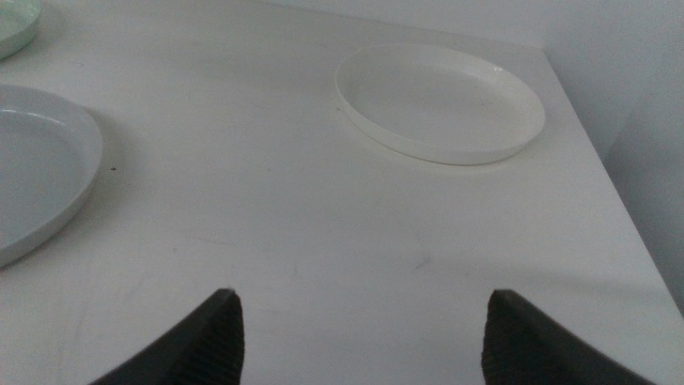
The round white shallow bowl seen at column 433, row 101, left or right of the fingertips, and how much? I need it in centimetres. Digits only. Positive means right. 7.8
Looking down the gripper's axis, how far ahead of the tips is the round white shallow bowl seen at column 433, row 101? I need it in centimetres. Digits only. 34.9
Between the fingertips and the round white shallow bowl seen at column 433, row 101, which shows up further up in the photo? the round white shallow bowl seen at column 433, row 101
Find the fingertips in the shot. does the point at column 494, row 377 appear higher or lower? lower
